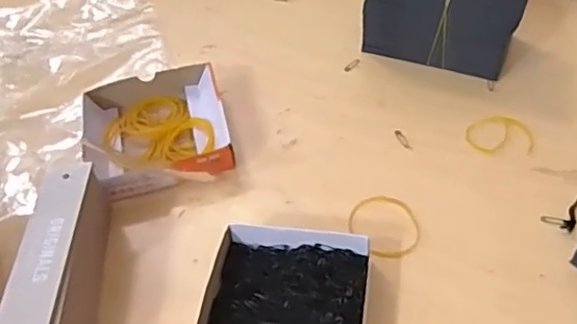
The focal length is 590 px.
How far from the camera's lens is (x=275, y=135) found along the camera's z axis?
486mm

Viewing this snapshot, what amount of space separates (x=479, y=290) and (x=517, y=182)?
0.095m

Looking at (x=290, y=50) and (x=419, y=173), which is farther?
(x=290, y=50)

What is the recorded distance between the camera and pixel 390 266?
1.310 feet

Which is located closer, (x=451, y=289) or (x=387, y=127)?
(x=451, y=289)

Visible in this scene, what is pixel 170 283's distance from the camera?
0.413 meters

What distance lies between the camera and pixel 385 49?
517 mm

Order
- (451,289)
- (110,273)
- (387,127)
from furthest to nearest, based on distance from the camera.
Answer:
(387,127)
(110,273)
(451,289)

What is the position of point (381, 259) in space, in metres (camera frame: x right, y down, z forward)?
(0.063, 0.065, 0.403)

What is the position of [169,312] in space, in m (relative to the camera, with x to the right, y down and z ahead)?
(-0.076, 0.096, 0.401)

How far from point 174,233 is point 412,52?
250mm

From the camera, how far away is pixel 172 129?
49.2cm

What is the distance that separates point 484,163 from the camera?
0.446 metres

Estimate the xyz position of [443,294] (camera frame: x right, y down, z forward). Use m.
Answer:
(0.099, 0.083, 0.382)

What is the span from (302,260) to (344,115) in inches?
5.82

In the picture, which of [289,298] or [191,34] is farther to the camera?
[191,34]

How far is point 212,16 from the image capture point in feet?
1.926

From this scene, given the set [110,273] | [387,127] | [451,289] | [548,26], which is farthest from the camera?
[548,26]

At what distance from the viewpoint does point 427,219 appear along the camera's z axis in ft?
1.377

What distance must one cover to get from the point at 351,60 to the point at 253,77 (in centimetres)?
9.0

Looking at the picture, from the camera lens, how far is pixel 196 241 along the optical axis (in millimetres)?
429

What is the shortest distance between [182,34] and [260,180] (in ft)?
0.643

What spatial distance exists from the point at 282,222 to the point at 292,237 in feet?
0.084
